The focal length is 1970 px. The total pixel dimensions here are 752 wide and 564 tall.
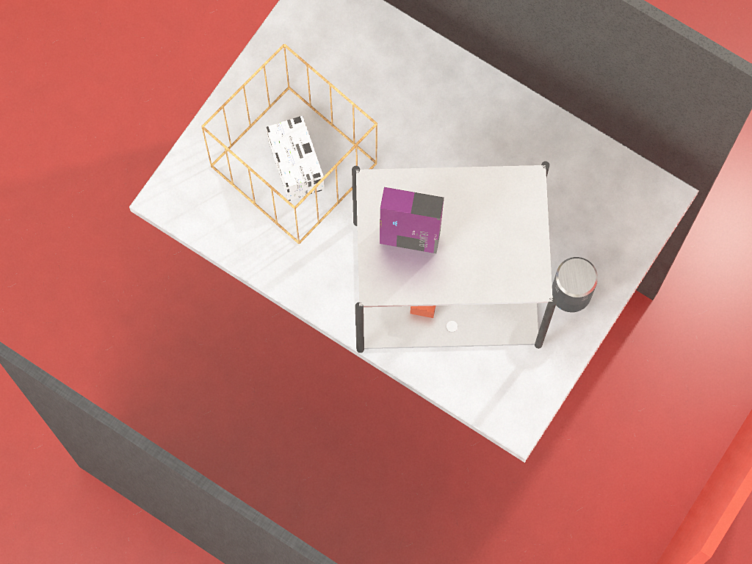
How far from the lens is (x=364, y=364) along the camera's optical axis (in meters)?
4.504

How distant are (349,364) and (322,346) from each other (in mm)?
76

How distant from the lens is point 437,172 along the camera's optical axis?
332.7 centimetres

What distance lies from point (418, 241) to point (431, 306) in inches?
11.67

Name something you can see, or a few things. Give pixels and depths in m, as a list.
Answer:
- box (410, 219): 3.138 m

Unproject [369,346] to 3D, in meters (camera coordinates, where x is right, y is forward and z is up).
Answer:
(-0.012, 3.536, -0.116)

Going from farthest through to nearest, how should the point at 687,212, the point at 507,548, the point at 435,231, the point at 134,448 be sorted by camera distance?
the point at 507,548 > the point at 687,212 > the point at 134,448 > the point at 435,231

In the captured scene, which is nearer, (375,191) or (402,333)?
(375,191)

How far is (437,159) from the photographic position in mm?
3643

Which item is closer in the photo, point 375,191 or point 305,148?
point 375,191

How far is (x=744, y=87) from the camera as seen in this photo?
3.314 metres

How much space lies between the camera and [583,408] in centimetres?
447.7

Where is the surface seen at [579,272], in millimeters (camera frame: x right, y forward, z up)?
(357, 3469, 17)

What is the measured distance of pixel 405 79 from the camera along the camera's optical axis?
12.096 ft

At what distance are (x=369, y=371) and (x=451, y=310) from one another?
969mm

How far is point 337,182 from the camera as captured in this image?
3.503 metres

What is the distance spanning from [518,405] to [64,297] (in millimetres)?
1429

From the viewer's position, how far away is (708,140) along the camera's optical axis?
3.589 m
